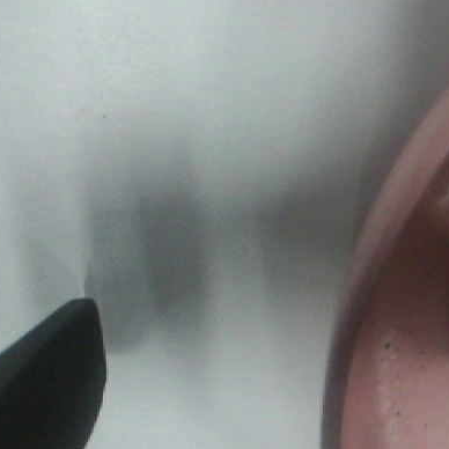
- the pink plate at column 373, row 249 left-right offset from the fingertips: Right 18 millimetres.
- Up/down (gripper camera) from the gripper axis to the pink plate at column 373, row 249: Up.
